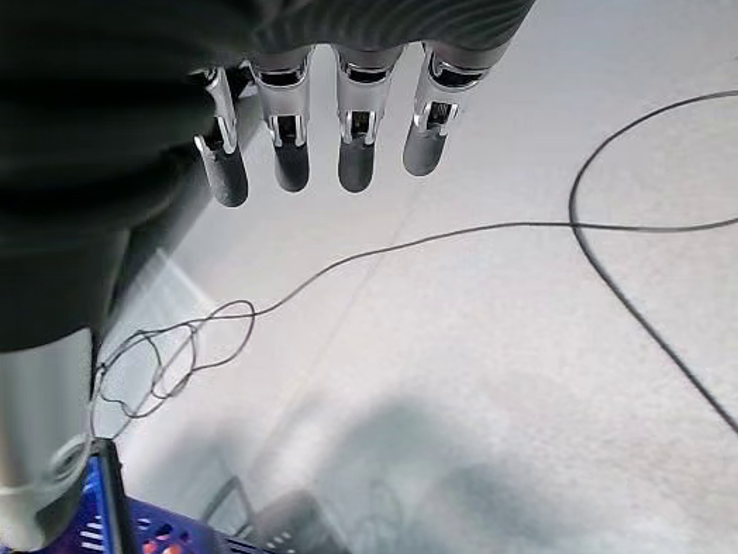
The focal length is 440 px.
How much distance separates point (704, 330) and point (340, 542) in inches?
21.70

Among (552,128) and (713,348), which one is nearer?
(713,348)

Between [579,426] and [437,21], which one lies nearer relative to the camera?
[437,21]

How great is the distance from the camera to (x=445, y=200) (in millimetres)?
892

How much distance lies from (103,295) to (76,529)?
572 millimetres

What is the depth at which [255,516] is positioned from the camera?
30.23 inches

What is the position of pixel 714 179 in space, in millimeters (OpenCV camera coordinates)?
(442, -124, 628)

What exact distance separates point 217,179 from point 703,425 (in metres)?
0.56

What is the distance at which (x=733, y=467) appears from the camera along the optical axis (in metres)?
0.47

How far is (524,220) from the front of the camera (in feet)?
2.50

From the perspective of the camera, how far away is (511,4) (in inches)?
3.31

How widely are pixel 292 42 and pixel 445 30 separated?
0.03 meters

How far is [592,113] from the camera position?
79.1 centimetres

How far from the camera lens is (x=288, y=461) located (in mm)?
793

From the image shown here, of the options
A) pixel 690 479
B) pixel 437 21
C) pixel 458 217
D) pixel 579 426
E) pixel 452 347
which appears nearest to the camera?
pixel 437 21

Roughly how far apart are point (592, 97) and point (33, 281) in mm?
912

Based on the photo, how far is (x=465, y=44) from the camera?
96 millimetres

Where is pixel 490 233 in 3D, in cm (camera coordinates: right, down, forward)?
(20.5, -7.5, 79.1)

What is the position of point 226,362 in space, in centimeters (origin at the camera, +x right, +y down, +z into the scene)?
(-35.8, 21.3, 107.4)

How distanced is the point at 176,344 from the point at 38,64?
1.38 metres

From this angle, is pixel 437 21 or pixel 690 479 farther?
pixel 690 479

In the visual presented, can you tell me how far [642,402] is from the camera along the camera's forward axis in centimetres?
54.3

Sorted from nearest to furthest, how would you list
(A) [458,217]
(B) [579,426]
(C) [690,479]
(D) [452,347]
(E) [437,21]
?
1. (E) [437,21]
2. (C) [690,479]
3. (B) [579,426]
4. (D) [452,347]
5. (A) [458,217]
